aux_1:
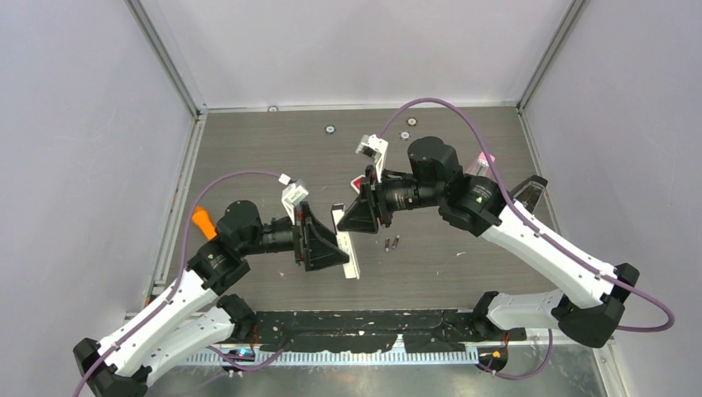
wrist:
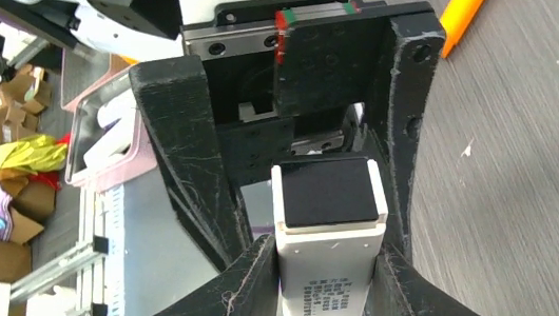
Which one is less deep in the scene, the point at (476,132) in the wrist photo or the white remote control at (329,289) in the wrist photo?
the white remote control at (329,289) in the wrist photo

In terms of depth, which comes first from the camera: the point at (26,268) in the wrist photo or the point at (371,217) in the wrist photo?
the point at (371,217) in the wrist photo

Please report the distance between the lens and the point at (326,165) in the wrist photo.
approx. 4.9 in

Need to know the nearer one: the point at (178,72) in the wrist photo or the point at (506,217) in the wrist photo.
the point at (178,72) in the wrist photo

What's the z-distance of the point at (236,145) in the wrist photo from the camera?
approx. 8.0 in

